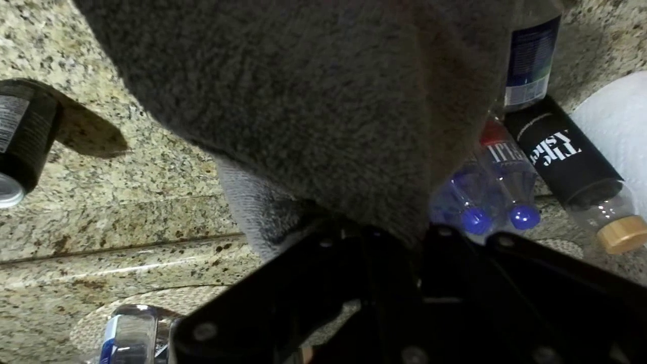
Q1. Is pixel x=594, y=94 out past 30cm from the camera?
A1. yes

